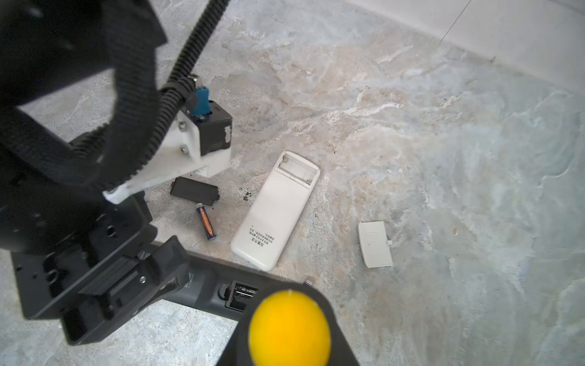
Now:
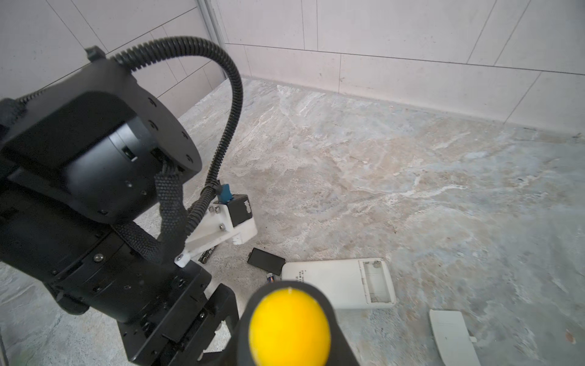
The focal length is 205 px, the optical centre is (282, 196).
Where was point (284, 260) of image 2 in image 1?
[216, 188]
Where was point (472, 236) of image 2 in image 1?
[400, 154]
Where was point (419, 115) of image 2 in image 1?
[368, 19]
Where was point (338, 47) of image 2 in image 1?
out of view
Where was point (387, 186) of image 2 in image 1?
[329, 103]
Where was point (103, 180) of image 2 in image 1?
moved
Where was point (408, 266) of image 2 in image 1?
[343, 185]
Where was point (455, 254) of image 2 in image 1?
[385, 171]
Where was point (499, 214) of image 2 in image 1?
[424, 133]
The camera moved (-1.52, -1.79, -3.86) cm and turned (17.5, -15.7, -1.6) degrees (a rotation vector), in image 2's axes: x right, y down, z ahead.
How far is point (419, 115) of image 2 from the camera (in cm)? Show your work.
Same point in image 1: (368, 19)
Lens distortion: small, but non-square pixels can throw off triangulation
Depth by eye ≈ 41.4 cm
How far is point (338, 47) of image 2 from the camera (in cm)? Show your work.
Same point in image 1: out of view, so can't triangulate
Depth by eye ≈ 46.8 cm
